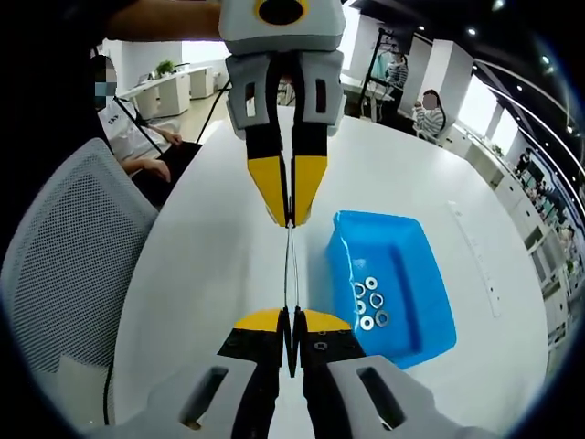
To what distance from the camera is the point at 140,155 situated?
0.556 meters

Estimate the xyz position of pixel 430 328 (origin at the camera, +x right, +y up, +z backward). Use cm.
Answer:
(15.4, -11.9, -15.3)

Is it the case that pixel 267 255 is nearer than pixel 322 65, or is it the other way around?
pixel 322 65

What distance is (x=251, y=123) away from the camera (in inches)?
4.25

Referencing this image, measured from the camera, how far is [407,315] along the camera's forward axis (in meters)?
0.183

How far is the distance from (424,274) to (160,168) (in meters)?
0.749

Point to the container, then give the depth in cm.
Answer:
[411,275], 20.9 cm

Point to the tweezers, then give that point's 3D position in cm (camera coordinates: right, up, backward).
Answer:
(290, 269), at (-0.4, -5.1, -21.3)

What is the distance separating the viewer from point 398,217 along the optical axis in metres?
0.216

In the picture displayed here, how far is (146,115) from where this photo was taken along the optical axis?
2.239 m

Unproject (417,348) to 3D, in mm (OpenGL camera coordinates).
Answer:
(141, -143, -152)

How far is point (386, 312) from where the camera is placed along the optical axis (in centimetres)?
18.5

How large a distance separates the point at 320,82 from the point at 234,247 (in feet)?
0.628

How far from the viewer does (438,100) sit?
4.303 feet

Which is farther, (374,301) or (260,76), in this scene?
(374,301)

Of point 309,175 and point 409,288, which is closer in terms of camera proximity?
point 309,175

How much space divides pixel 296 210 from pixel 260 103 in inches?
2.91

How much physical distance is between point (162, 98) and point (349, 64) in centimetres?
356.4

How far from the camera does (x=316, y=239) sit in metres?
0.245
